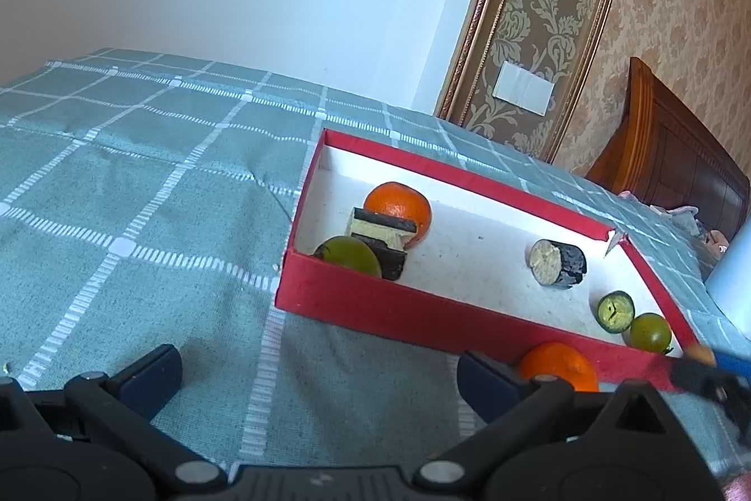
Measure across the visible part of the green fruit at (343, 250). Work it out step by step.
Physical span ~ 2.9 cm
Edge pixels: (322, 243), (378, 262)
Span in pixels = sqrt((378 - 322)**2 + (262 - 243)**2) = 59 px
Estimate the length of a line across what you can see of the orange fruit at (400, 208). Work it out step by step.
Physical span ~ 4.1 cm
Edge pixels: (377, 187), (426, 231)
Span in pixels = sqrt((426 - 377)**2 + (231 - 187)**2) = 66 px
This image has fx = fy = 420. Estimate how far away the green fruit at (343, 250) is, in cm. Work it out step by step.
Distance from the camera = focal length * physical span / span in pixels = 420 * 2.9 / 59 = 20.6 cm
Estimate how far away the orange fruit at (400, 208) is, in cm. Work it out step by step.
Distance from the camera = focal length * physical span / span in pixels = 420 * 4.1 / 66 = 26.1 cm
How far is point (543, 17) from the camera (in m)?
0.740
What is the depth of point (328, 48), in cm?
79.8
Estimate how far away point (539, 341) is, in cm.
18.4
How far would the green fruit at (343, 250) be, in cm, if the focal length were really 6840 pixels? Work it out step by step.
Distance from the camera = focal length * physical span / span in pixels = 6840 * 2.9 / 59 = 336.2 cm
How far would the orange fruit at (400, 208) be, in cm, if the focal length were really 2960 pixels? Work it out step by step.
Distance from the camera = focal length * physical span / span in pixels = 2960 * 4.1 / 66 = 183.9 cm
